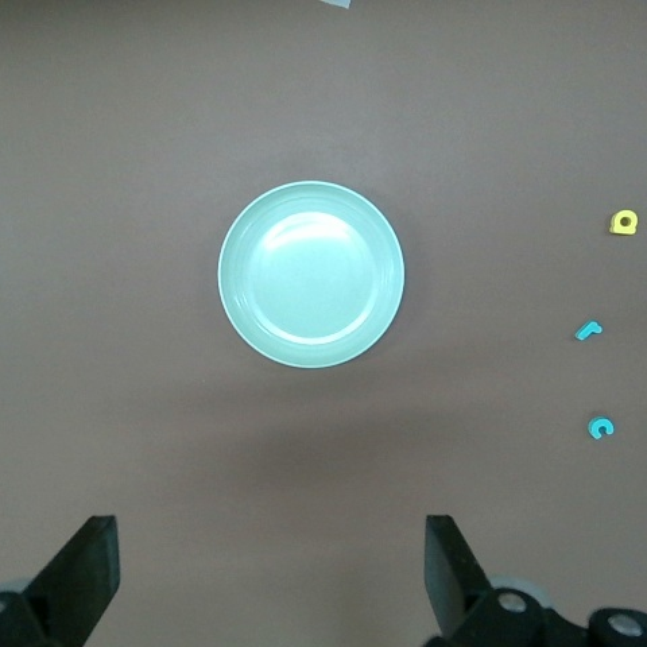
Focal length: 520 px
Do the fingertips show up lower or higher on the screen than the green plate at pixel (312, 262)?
lower
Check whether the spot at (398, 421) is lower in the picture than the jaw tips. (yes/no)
no
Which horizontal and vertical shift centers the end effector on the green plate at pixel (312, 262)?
right by 2 cm, up by 10 cm
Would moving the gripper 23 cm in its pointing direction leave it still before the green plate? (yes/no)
yes
